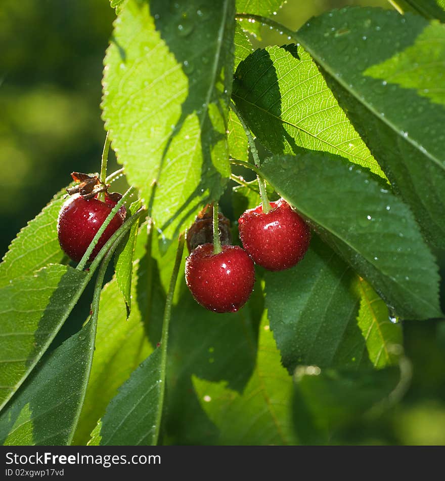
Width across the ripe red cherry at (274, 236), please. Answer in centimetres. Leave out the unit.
2.0

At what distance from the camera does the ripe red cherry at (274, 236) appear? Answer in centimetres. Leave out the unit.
23.0

